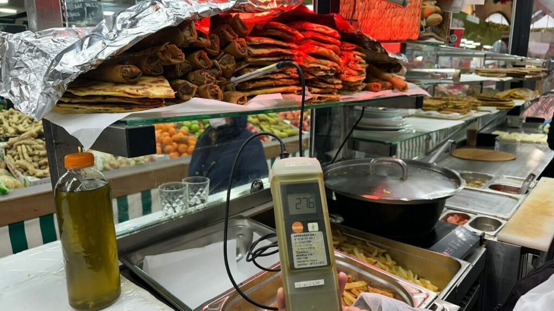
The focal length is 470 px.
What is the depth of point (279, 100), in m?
0.926
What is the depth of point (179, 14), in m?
0.747
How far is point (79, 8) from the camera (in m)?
0.843
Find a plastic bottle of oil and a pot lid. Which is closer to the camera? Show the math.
Plastic bottle of oil: at (87, 235), depth ≈ 73.3 cm
Pot lid: at (393, 181), depth ≈ 114.7 cm
Depths: 73.3 < 114.7
Closer to the camera: plastic bottle of oil
